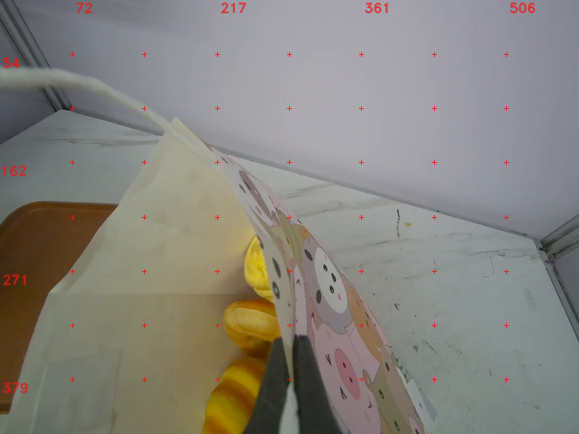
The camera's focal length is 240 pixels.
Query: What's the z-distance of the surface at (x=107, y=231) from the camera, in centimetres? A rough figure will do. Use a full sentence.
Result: From where the picture was taken, the surface at (x=107, y=231) is about 15 cm away.
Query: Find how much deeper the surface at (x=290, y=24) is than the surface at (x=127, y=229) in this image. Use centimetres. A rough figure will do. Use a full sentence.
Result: Seen from the camera, the surface at (x=290, y=24) lies further off than the surface at (x=127, y=229) by about 21 cm.
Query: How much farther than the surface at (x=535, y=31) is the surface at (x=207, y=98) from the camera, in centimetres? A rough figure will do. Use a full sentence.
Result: Measured from the camera, the surface at (x=207, y=98) sits behind the surface at (x=535, y=31) by 20 cm.
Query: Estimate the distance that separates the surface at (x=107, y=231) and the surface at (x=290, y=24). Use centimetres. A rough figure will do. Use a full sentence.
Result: The distance from the surface at (x=107, y=231) to the surface at (x=290, y=24) is 38 cm.
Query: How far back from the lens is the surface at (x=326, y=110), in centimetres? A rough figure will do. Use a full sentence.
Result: The camera is separated from the surface at (x=326, y=110) by 45 cm.
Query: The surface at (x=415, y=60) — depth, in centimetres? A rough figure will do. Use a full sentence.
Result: In this image, the depth of the surface at (x=415, y=60) is roughly 36 cm.
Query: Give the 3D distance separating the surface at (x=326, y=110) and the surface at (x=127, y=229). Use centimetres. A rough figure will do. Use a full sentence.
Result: Measured in 3D, the distance from the surface at (x=326, y=110) to the surface at (x=127, y=229) is 39 cm.
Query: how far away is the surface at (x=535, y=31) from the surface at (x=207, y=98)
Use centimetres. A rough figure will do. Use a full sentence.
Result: The estimated distance from the surface at (x=535, y=31) to the surface at (x=207, y=98) is 53 cm.
